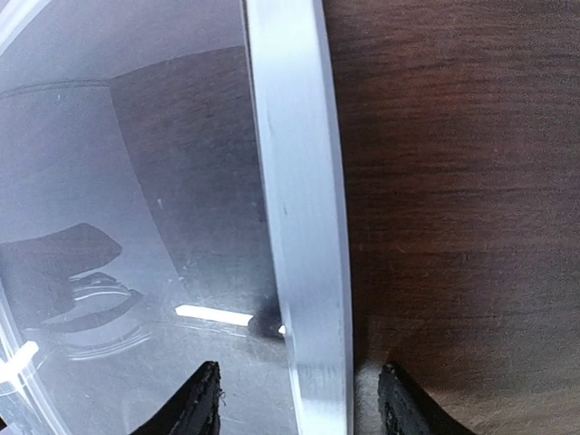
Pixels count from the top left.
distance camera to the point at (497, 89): 0.067 meters.
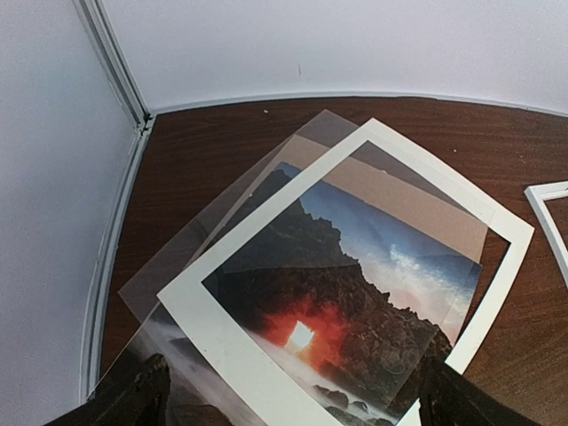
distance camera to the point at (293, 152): 0.413 meters.
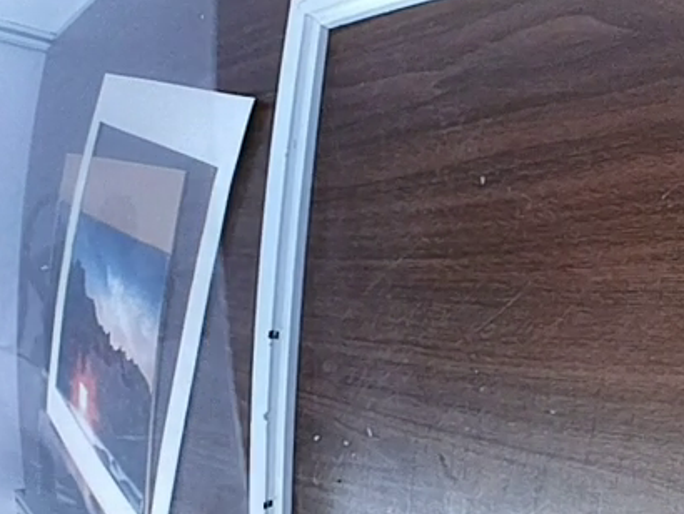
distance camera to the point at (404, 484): 0.255 meters.
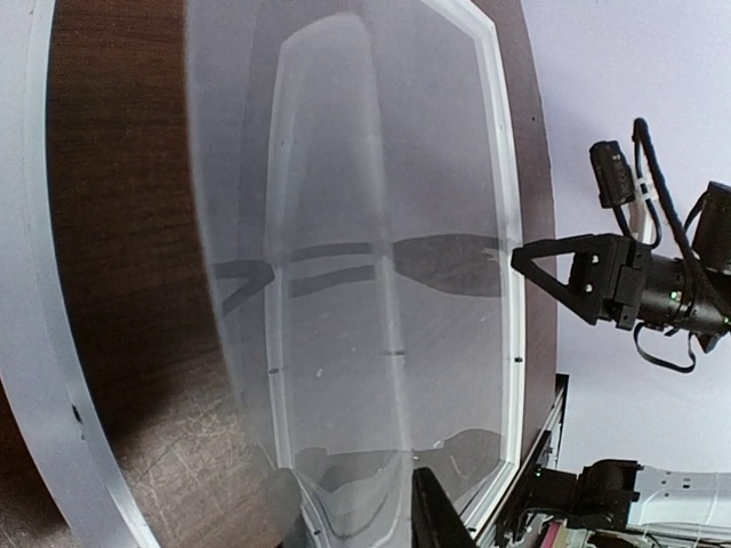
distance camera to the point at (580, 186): 0.510 meters.
